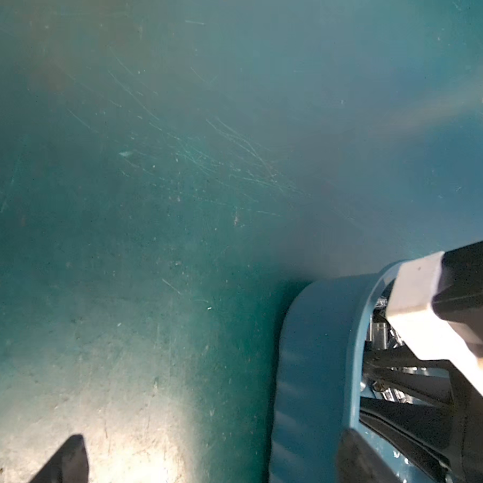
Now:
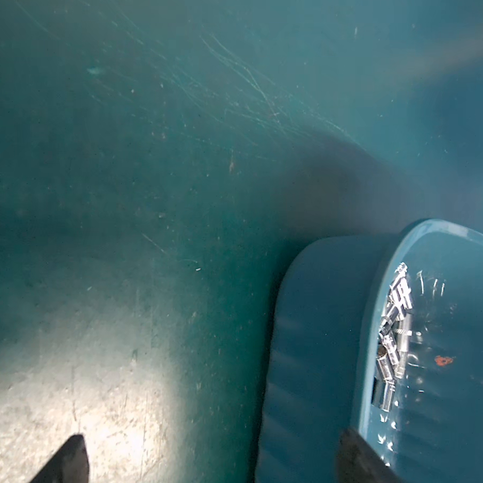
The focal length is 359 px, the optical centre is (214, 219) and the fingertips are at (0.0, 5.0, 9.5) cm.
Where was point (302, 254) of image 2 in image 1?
[301, 294]
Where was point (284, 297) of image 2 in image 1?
[286, 333]
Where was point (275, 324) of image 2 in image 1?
[280, 357]
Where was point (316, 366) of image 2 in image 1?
[314, 391]
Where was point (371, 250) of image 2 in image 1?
[353, 286]
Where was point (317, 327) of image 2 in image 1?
[313, 357]
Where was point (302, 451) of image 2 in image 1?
[306, 473]
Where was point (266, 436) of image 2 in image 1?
[275, 461]
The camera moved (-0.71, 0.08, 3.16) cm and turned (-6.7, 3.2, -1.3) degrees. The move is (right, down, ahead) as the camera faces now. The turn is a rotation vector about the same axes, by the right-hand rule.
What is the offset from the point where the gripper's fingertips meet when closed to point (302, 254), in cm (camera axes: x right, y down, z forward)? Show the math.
Same point in image 1: (301, 294)
Lens distortion: small
With the camera's turn undone = (301, 294) rotated by (6.7, -3.2, 1.3) degrees = (278, 252)
Shift in x = 278 - 302 = -24 px
Pixels from centre = 278 - 214 = 64 px
Depth = (focal length × move right - pixels from centre × move ahead) / shift = (359 × (-0.71) - 64 × 3.16) / (-24) = (-254.89 - 202.24) / (-24) = -457.13 / (-24) = 19.0 cm
Right of the camera ≈ 4.7 cm
Down from the camera ≈ 1.7 cm
Offset = (right, down, depth) - fingertips = (4.7, 1.7, 19.0) - (0.0, 5.0, 9.5) = (4.7, -3.3, 9.5) cm
Between the fingers? no
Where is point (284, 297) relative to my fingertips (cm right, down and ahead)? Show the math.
Same point in image 1: (286, 333)
Lens distortion: small
With the camera's turn undone = (286, 333) rotated by (6.7, -3.2, 1.3) degrees = (262, 289)
Shift in x = 262 - 284 = -22 px
Pixels from centre = 262 - 214 = 48 px
Depth = (focal length × move right - pixels from centre × move ahead) / shift = (359 × (-0.71) - 48 × 3.16) / (-22) = (-254.89 - 151.68) / (-22) = -406.57 / (-22) = 18.5 cm
Right of the camera ≈ 3.6 cm
Down from the camera ≈ 3.8 cm
Offset = (right, down, depth) - fingertips = (3.6, 3.8, 18.5) - (0.0, 5.0, 9.5) = (3.6, -1.2, 9.0) cm
Between the fingers? no
